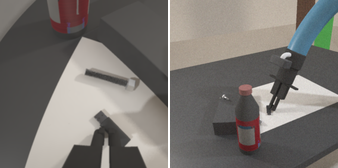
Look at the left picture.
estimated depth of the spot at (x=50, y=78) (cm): 18.8
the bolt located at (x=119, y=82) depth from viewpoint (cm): 17.5
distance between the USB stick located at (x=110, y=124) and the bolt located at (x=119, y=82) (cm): 5.5
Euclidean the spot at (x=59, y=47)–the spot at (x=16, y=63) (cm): 7.1
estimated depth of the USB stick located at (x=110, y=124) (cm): 15.8
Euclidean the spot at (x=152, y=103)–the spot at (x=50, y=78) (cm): 14.4
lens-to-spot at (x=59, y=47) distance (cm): 20.7
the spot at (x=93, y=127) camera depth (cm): 16.4
